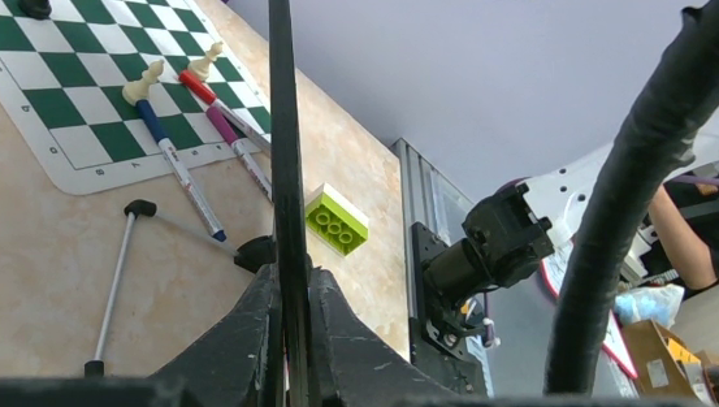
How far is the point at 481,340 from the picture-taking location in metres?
0.70

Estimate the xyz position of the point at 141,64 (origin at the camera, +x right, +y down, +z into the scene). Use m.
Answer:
(-0.207, -0.132, 0.512)

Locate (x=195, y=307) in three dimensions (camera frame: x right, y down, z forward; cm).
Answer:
(-11.7, 7.4, 38.9)

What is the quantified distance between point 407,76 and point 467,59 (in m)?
0.09

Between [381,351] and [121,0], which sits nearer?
[381,351]

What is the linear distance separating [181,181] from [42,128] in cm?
11.5

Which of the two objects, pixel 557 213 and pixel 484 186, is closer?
pixel 557 213

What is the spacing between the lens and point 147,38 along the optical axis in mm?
547

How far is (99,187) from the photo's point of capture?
15.09 inches

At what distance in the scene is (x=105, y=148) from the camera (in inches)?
16.14

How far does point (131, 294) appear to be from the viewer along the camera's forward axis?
0.35 meters

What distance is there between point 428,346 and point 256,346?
527 millimetres

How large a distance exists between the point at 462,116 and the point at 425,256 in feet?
0.97

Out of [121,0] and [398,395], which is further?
[121,0]

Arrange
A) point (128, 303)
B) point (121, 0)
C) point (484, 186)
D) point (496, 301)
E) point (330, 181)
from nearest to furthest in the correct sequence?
point (128, 303), point (121, 0), point (330, 181), point (496, 301), point (484, 186)

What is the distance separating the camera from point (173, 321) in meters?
0.37

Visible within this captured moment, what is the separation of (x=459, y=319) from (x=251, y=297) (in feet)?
1.89

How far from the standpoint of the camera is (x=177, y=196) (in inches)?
17.36

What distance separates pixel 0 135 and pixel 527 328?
71.8cm

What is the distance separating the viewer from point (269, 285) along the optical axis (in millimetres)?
125

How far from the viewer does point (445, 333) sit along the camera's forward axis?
2.074 feet

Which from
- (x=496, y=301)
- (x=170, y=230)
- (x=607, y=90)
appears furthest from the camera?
(x=607, y=90)

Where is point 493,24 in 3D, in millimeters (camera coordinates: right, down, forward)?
(187, -254, 824)
